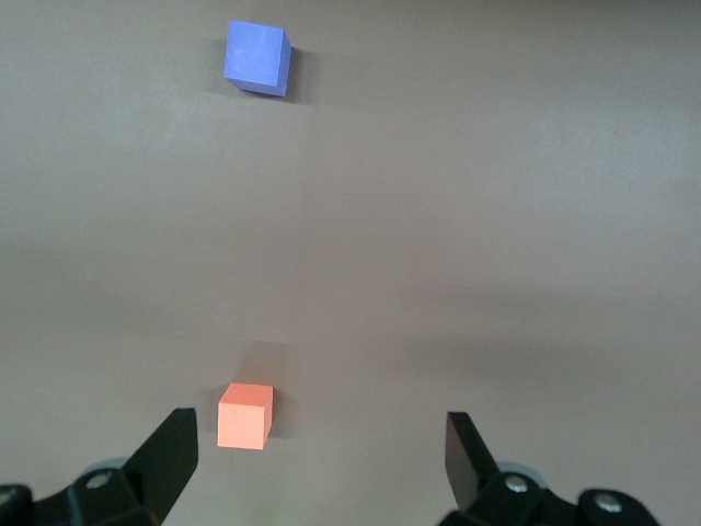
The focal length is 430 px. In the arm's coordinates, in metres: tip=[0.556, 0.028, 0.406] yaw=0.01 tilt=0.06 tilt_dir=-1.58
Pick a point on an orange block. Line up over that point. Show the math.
Orange block: pixel (243, 415)
Where the gripper would land: (342, 257)
Gap right in the image ≈ -0.131 m
Gap up in the image ≈ -0.198 m
Image right, in the arm's axes = (cos(yaw), sin(yaw)) = (cos(0.01), sin(0.01)) = (1.000, 0.010)
Image up, in the arm's axes = (-sin(yaw), cos(yaw)) = (-0.010, 1.000)
Move = gap right × image right + gap up × image up = -0.131 × (1.000, 0.010) + (-0.198) × (-0.010, 1.000) = (-0.129, -0.199) m
Target = tip + move = (0.556, 0.028) + (-0.129, -0.199) = (0.427, -0.171) m
Distance to move = √((-0.129)² + (-0.199)²) = 0.237 m
Already lined up (within 0.02 m)? 0.237 ≥ 0.02, so no
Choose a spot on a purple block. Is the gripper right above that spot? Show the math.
Purple block: pixel (257, 57)
Where the gripper would land: (342, 257)
Gap right in the image ≈ -0.088 m
Gap up in the image ≈ 0.233 m
Image right, in the arm's axes = (cos(yaw), sin(yaw)) = (cos(0.01), sin(0.01)) = (1.000, 0.010)
Image up, in the arm's axes = (-sin(yaw), cos(yaw)) = (-0.010, 1.000)
Move = gap right × image right + gap up × image up = -0.088 × (1.000, 0.010) + 0.233 × (-0.010, 1.000) = (-0.090, 0.232) m
Target = tip + move = (0.556, 0.028) + (-0.090, 0.232) = (0.466, 0.260) m
Distance to move = √((-0.090)² + 0.232²) = 0.249 m
Lined up (within 0.02 m)? 0.249 ≥ 0.02, so no
